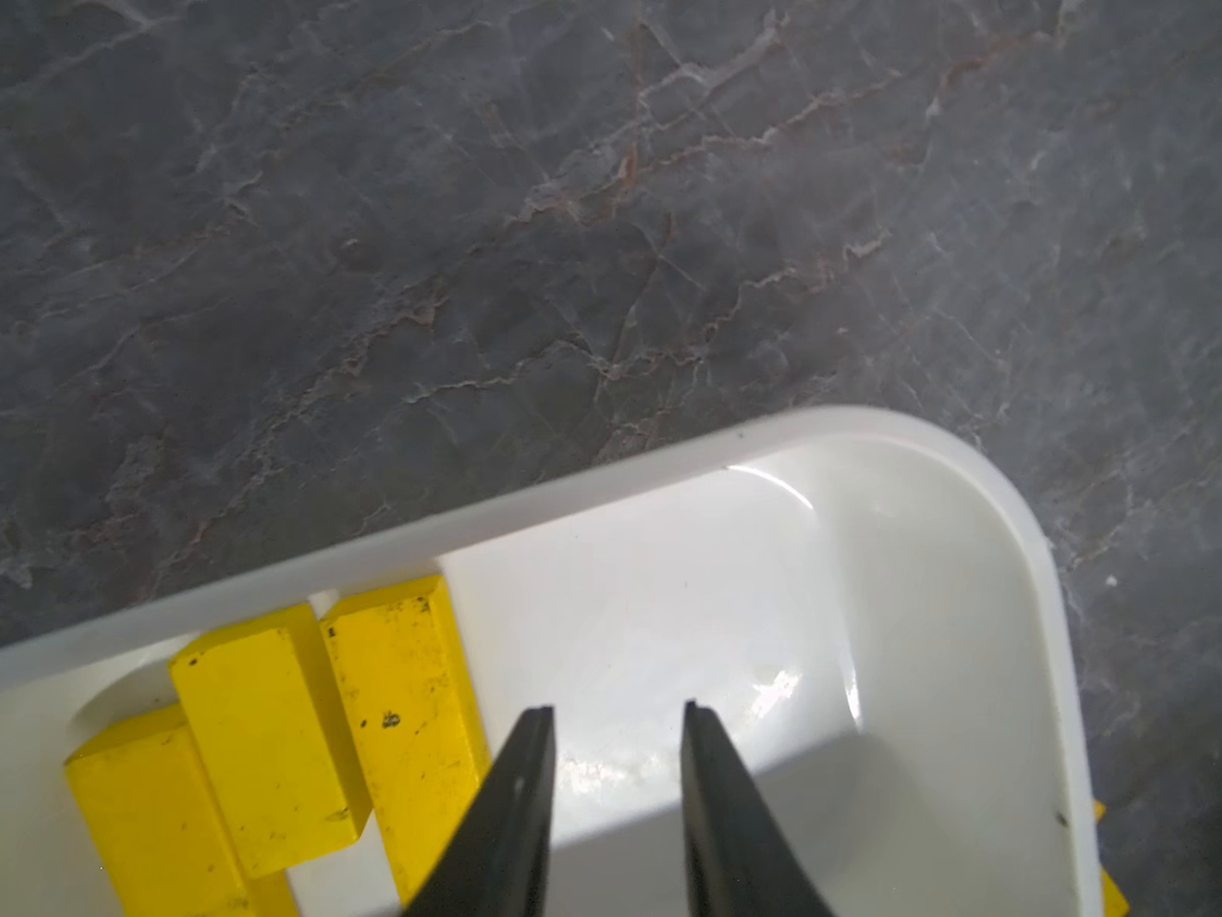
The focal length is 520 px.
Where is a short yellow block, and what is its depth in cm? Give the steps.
Pixel: (254, 681)
Edge pixels: (235, 625), (319, 856)
Size in the image = sqrt((319 - 235)**2 + (856 - 625)**2) = 246 px
Physical size ~ 6.2 cm
Depth = focal length * physical size / size in the image = 520 * 6.2 / 246 = 13.1 cm
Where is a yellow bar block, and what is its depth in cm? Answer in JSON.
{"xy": [141, 790], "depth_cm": 13.0}
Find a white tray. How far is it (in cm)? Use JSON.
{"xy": [803, 571], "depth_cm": 16.1}
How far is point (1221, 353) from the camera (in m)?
0.18
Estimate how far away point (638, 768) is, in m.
0.16
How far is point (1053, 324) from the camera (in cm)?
16.8
